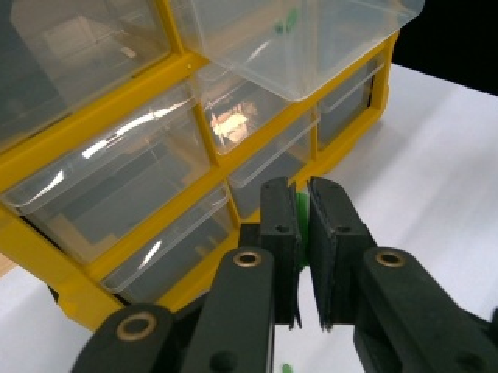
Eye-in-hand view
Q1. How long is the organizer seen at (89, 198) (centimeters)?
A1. 11.0cm

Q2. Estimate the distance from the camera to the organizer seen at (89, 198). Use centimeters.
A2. 19.9cm

